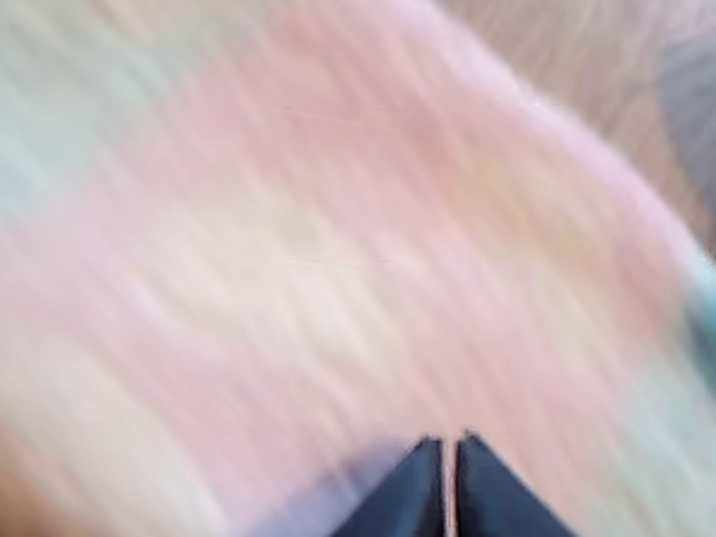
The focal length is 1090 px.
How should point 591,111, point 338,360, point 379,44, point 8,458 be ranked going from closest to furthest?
1. point 8,458
2. point 338,360
3. point 379,44
4. point 591,111

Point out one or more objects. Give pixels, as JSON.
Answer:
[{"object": "pink band", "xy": [348, 225]}]

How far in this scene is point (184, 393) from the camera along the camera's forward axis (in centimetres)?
13.0

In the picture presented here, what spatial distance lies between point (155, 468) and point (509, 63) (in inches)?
4.84

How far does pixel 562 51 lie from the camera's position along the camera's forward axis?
0.739ft

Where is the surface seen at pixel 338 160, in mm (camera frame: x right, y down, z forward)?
(-3, -15, 155)

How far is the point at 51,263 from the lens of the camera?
130 mm

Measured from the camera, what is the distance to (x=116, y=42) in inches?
5.89

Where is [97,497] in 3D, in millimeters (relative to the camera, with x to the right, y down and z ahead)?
(-28, 25, 120)

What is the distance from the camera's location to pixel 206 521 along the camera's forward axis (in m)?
0.124

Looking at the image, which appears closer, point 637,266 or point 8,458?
point 8,458

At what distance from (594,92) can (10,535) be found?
151mm

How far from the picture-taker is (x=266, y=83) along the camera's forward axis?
0.155 m

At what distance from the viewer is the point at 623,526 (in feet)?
0.494

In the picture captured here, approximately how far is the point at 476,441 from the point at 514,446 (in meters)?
0.021

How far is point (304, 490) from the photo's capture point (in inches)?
5.18

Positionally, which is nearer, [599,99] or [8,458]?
[8,458]

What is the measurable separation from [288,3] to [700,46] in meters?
0.128
